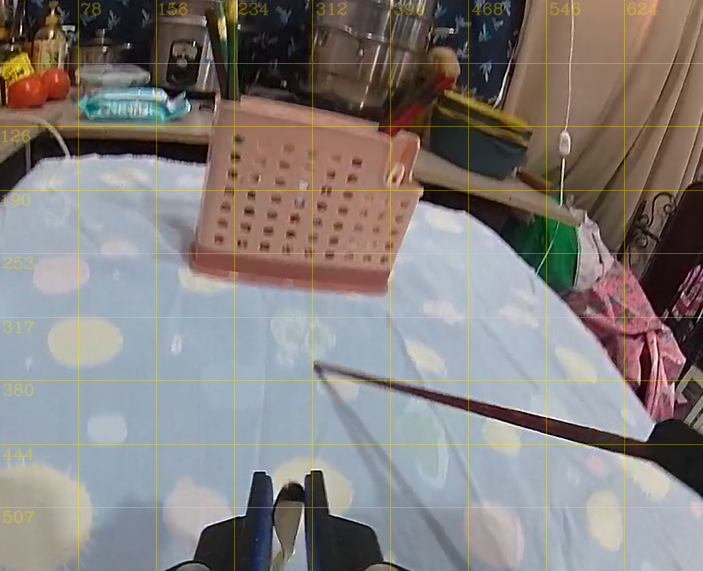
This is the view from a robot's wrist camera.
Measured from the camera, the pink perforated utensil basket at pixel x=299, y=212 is thirty-eight centimetres away.
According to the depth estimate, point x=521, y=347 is forty-four centimetres from the camera.
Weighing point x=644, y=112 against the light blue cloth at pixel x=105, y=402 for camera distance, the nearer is the light blue cloth at pixel x=105, y=402.
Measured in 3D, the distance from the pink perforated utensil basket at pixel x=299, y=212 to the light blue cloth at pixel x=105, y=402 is twenty-one centimetres.
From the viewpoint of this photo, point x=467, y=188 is eighty-nine centimetres away.
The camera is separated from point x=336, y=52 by ninety-two centimetres.
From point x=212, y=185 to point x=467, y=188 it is sixty-four centimetres.
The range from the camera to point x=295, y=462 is twenty-five centimetres.
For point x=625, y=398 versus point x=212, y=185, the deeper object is point x=625, y=398.
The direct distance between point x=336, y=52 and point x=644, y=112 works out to one hundred centimetres.
